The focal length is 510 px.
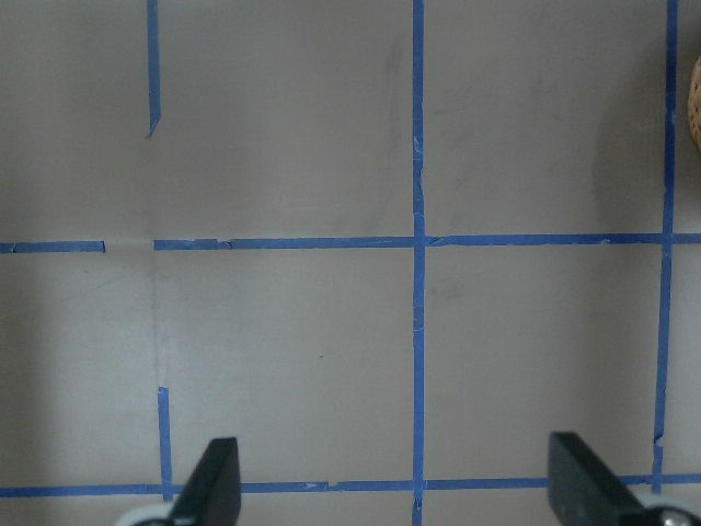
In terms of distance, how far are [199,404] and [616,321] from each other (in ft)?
1.332

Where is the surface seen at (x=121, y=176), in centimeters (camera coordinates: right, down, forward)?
(-21.4, -8.0, 47.1)

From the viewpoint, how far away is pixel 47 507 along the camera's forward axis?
49.7 cm

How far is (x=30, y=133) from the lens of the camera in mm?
468

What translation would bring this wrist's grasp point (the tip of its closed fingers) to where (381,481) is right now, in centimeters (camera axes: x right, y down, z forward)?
(1.6, 15.5, 33.6)

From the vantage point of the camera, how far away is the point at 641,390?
492mm

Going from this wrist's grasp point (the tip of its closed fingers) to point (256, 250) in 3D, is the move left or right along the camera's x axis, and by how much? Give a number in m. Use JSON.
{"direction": "left", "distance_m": 0.102}

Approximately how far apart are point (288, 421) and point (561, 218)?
1.058 ft

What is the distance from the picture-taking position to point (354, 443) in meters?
0.493

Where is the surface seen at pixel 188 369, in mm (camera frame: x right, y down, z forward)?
(-156, 102, 486)

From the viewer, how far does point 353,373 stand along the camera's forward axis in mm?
488

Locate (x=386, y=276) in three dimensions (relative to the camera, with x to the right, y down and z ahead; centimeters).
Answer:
(3.1, 1.3, 48.0)

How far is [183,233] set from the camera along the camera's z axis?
47.6 centimetres

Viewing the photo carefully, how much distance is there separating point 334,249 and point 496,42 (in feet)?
0.788

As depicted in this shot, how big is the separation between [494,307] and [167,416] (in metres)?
0.331

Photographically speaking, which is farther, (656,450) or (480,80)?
(656,450)

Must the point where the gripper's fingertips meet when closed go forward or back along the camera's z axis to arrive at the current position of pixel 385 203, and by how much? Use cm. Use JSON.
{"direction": "forward", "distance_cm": 31.5}

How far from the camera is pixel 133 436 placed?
491 mm

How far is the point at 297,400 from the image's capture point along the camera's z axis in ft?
1.605

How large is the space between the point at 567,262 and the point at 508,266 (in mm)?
56

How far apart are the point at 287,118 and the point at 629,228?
1.100ft

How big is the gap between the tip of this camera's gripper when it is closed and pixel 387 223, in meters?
0.331

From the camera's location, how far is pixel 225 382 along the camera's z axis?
19.19 inches
